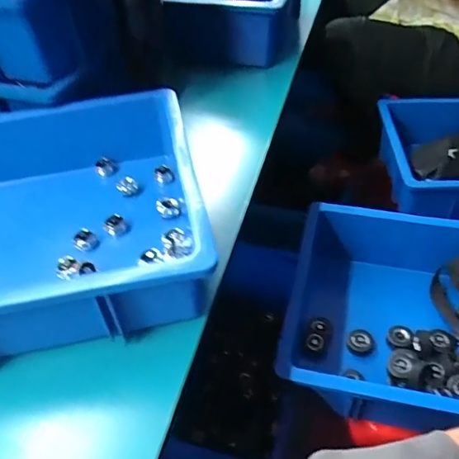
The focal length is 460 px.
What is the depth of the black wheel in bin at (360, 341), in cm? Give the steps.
Edge pixels: (346, 344), (374, 344)
Physical span ≈ 4.1 cm
Span in the image = 374 - 346 = 28 px
Depth = focal length · physical span / span in the image = 460 · 4.1 / 28 = 67.4 cm
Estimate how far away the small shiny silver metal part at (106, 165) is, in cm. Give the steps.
Edge pixels: (95, 166), (117, 166)
Physical span ≈ 3.0 cm
Span in the image = 117 - 95 = 22 px
Depth = focal length · physical span / span in the image = 460 · 3.0 / 22 = 62.7 cm
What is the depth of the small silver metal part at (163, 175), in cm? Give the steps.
Edge pixels: (154, 174), (174, 174)
Physical span ≈ 2.5 cm
Span in the image = 174 - 154 = 20 px
Depth = focal length · physical span / span in the image = 460 · 2.5 / 20 = 57.5 cm
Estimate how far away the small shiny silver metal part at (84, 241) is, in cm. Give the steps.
Edge pixels: (73, 240), (99, 240)
Physical span ≈ 2.9 cm
Span in the image = 99 - 73 = 26 px
Depth = focal length · physical span / span in the image = 460 · 2.9 / 26 = 51.3 cm
